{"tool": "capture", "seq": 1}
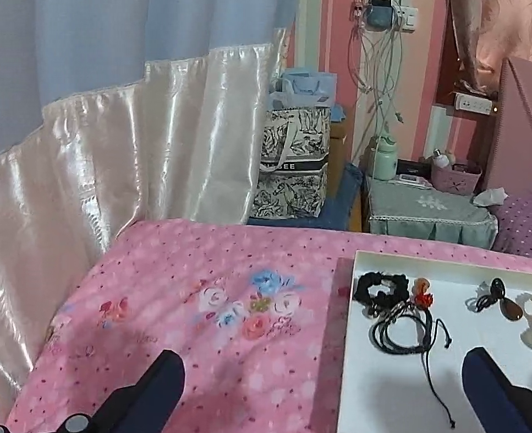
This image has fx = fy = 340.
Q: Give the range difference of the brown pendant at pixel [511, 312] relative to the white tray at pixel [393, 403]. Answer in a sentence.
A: It's 5.9 centimeters farther away.
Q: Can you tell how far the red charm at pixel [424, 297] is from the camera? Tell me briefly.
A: 36.0 centimeters, roughly.
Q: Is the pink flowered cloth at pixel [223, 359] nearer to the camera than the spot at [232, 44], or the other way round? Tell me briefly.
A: The pink flowered cloth at pixel [223, 359], it seems.
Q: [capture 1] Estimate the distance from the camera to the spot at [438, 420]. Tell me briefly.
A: 24.8 centimeters.
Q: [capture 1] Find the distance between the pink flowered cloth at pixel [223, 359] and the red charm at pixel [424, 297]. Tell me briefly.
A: About 23.9 centimeters.
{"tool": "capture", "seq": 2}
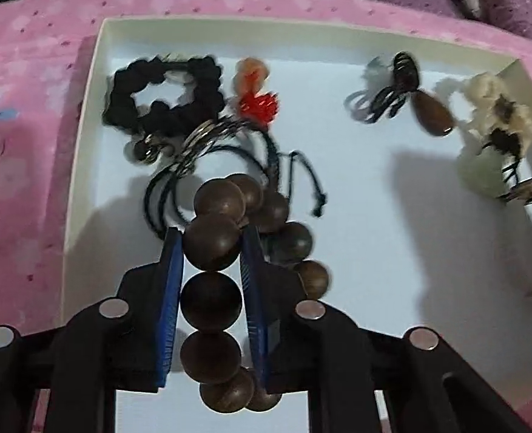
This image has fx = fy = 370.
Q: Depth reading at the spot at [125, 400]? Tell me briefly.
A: Looks like 14.6 centimeters.
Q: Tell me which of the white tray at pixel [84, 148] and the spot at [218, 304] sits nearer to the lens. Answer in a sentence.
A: I'd say the spot at [218, 304].
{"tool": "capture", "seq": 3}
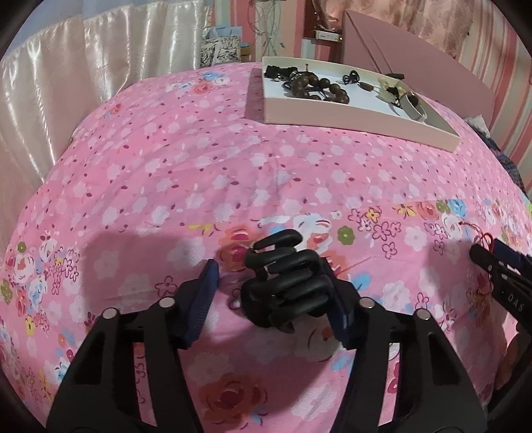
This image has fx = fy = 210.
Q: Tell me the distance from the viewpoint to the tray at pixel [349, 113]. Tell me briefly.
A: 20.6 centimeters from the camera.
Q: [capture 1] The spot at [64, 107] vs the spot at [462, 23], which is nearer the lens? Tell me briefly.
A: The spot at [64, 107].
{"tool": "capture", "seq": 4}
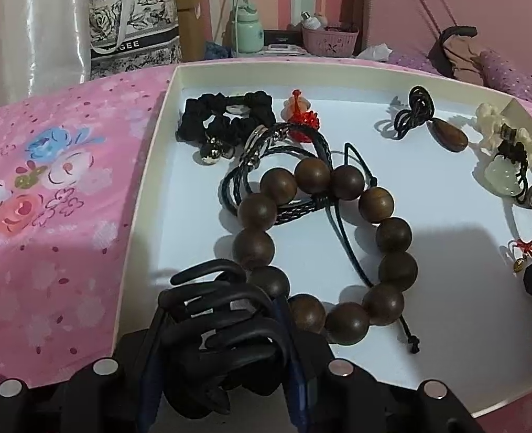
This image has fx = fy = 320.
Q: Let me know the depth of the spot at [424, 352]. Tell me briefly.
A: 13.1 centimeters from the camera.
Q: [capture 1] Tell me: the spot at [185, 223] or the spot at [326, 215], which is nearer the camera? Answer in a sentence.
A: It looks like the spot at [185, 223] is nearer.
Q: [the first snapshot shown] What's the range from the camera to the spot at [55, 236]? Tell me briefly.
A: 36.3 centimeters, roughly.
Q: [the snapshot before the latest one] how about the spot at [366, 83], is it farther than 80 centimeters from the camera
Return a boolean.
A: false
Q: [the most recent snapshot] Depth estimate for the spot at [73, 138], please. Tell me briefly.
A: About 20.8 centimeters from the camera.
